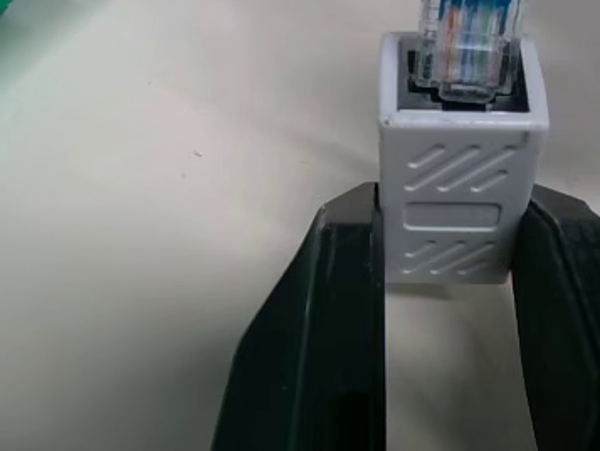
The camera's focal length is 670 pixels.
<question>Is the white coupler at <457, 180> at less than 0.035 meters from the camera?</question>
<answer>no</answer>
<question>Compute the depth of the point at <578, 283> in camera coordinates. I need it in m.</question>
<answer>0.070 meters</answer>
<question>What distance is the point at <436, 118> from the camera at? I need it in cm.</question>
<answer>7.9 centimeters</answer>
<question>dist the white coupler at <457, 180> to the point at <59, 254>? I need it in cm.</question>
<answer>6.9 centimeters</answer>
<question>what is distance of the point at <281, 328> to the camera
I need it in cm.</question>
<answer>7.2 centimeters</answer>
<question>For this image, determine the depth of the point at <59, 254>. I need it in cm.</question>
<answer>11.7 centimeters</answer>
